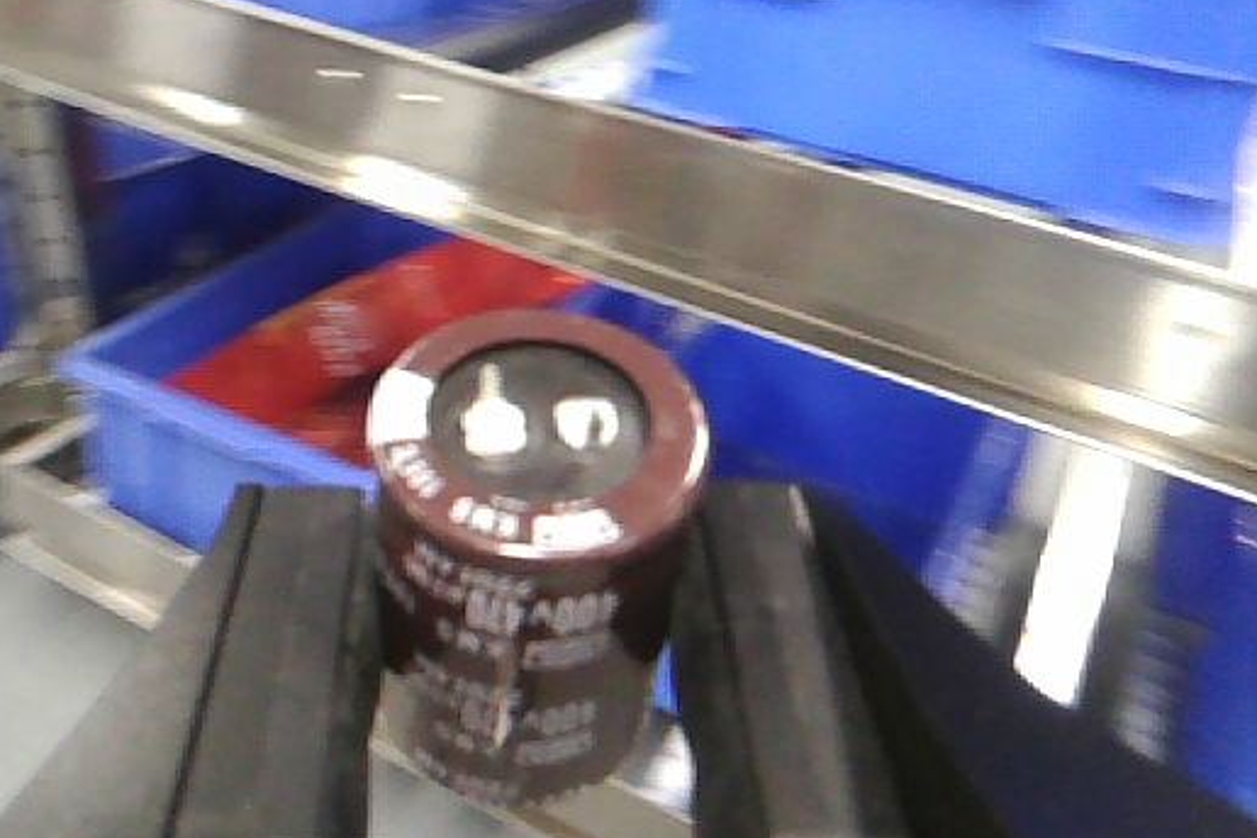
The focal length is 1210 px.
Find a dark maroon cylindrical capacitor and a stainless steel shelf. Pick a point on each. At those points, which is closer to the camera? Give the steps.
Dark maroon cylindrical capacitor: pixel (539, 539), depth ≈ 9.8 cm
Stainless steel shelf: pixel (551, 174), depth ≈ 67.5 cm
Compare the depths: 9.8 < 67.5
Closer: dark maroon cylindrical capacitor
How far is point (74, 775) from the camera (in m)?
0.075
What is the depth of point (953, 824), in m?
0.071
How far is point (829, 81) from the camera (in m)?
0.623
